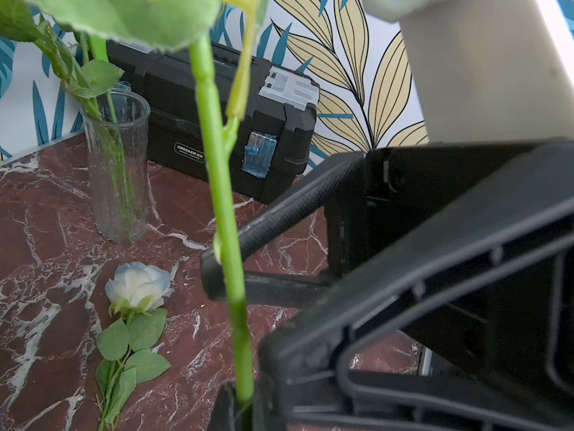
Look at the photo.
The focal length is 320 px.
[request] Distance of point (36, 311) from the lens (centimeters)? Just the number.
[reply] 35.5
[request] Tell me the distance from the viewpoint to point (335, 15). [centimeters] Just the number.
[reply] 59.9
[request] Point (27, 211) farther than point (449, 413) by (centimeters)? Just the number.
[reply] 36.4
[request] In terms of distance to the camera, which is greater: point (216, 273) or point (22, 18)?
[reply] point (22, 18)
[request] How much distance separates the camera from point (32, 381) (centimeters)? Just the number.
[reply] 31.1
